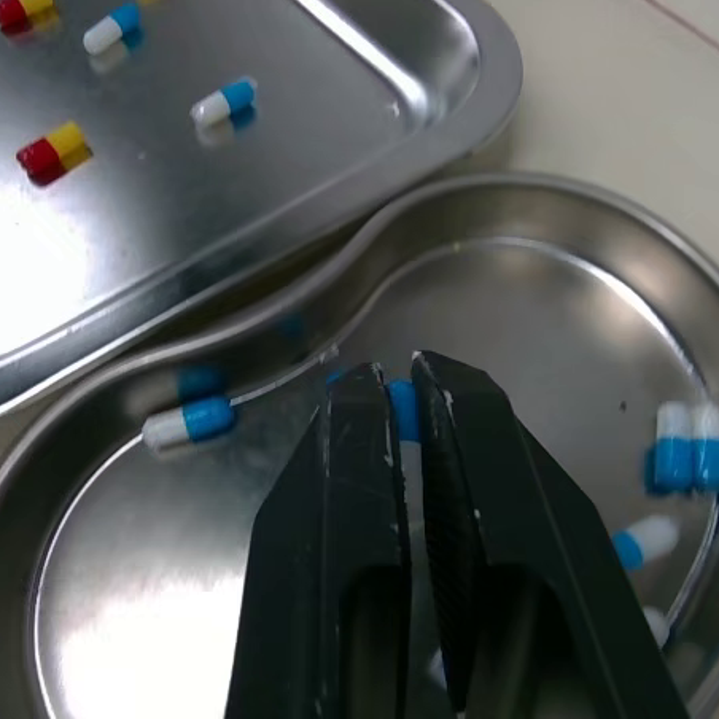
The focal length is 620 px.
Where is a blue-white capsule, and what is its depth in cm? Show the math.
Location: (231, 99)
Edge pixels: (192, 119), (255, 87)
Apparent span = √((255 - 192)² + (119 - 87)²) = 71 px
True span ≈ 2.2 cm
Depth = focal length · true span / apparent span = 620 · 2.2 / 71 = 19.2 cm
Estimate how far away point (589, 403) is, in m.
0.15
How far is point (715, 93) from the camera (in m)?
0.20
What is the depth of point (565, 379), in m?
0.15
